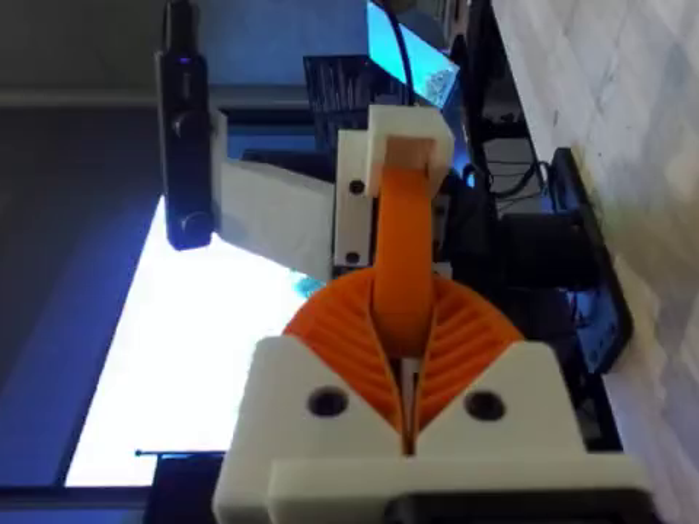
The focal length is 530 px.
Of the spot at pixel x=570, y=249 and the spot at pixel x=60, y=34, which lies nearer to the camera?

The spot at pixel x=570, y=249

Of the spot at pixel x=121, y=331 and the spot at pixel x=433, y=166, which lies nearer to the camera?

The spot at pixel x=433, y=166

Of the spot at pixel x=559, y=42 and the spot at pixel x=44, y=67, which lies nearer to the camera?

The spot at pixel x=559, y=42

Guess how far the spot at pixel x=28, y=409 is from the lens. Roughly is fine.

Around 9 ft

